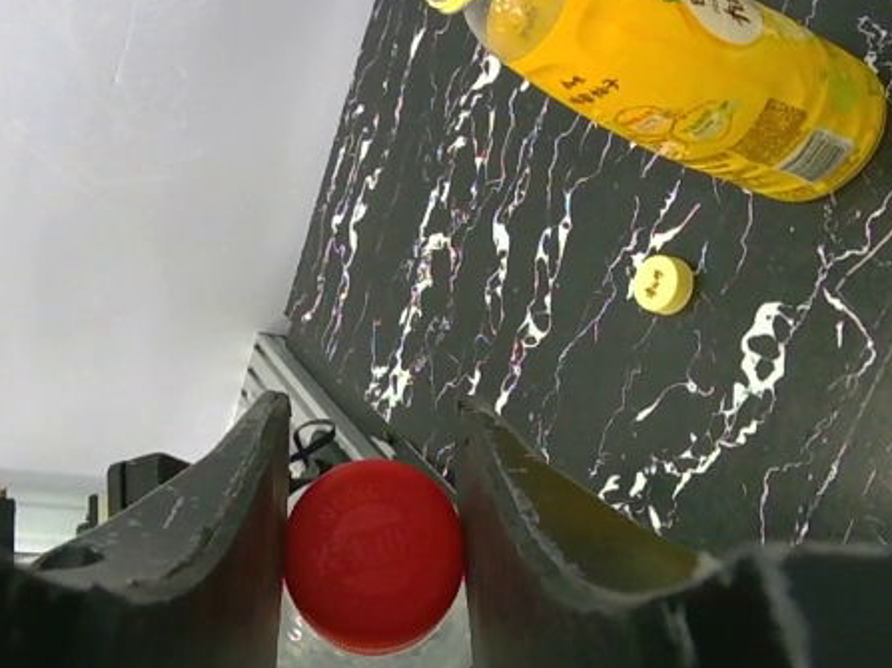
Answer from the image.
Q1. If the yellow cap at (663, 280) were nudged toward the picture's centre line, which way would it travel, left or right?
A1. left

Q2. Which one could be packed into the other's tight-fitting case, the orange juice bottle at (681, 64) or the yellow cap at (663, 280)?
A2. the yellow cap

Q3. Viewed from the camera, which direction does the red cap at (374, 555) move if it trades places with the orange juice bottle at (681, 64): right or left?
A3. right

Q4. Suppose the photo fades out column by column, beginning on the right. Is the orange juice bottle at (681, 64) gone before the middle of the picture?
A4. yes

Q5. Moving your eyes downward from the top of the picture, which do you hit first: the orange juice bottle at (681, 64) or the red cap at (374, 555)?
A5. the orange juice bottle

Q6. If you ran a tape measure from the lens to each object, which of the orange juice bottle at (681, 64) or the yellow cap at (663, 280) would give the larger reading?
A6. the yellow cap

